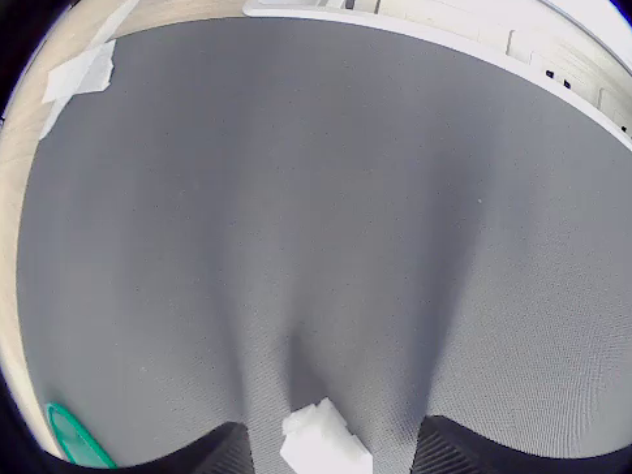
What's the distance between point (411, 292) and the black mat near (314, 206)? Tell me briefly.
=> Roughly 3.2 centimetres in a straight line.
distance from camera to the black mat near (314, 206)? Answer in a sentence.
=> I'd estimate 9.3 centimetres.
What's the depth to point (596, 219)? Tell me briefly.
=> Estimated at 8.3 centimetres.
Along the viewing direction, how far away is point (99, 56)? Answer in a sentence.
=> It's roughly 11.2 centimetres from the lens.
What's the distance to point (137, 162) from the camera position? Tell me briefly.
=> About 10.0 centimetres from the camera.
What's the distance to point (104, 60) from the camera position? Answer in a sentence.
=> Point (104, 60) sits about 11.1 centimetres away.
